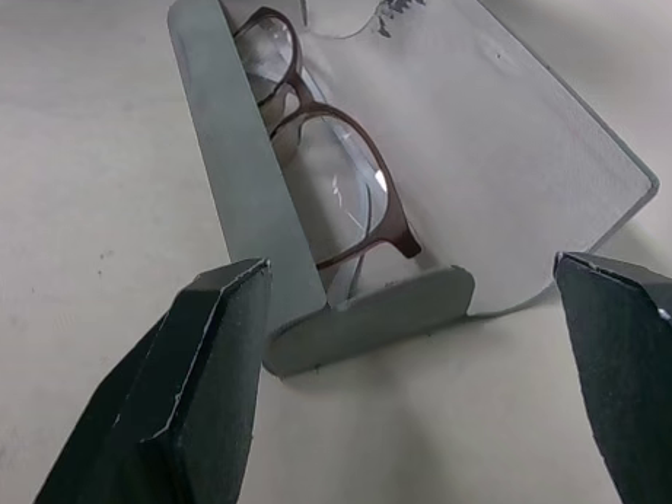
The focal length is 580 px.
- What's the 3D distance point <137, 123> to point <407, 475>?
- 15 cm
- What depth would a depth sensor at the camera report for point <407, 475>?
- 14 cm
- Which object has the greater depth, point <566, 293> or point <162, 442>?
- point <566, 293>
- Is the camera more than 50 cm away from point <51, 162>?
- no
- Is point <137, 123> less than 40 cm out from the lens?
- yes
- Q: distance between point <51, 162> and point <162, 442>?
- 16 cm
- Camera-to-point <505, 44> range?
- 18 cm
